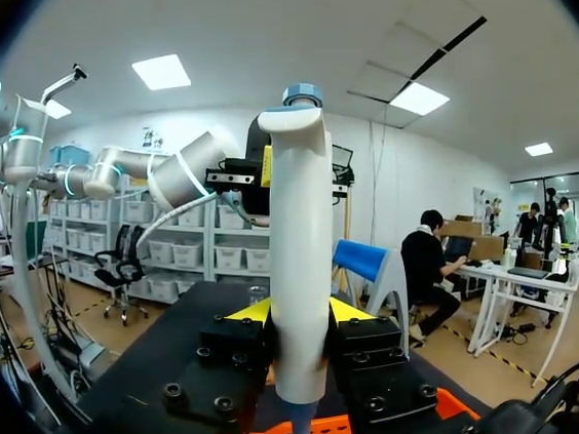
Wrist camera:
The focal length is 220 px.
### Say whether pixel (x=444, y=83) sits closer to the lens than the white pipette @ (x=301, y=268) does.
Options: Yes | No
No

### What distance is pixel (x=140, y=229) from the camera at?
Options: 1.80 m | 0.96 m
1.80 m

### what is distance between the white pipette @ (x=301, y=268) and pixel (x=240, y=278)
Options: 2.45 m | 1.26 m
2.45 m

### Need the camera-distance difference: pixel (x=378, y=223) minus pixel (x=132, y=264).
Options: 0.71 m | 0.43 m | 1.19 m | 0.26 m
1.19 m

### depth of pixel (x=240, y=278)
Options: 9.32 m | 4.69 m | 2.36 m | 1.19 m
2.36 m

### What distance is pixel (x=452, y=116) from the camera at?
Options: 4.10 m | 2.17 m
2.17 m

### Pixel (x=378, y=223) is how far from pixel (x=444, y=83)?
Options: 4.04 m | 2.88 m | 5.67 m | 2.05 m
2.05 m

### What's the distance between pixel (x=140, y=229) and pixel (x=452, y=116)?
Options: 7.88 m | 4.09 m
4.09 m

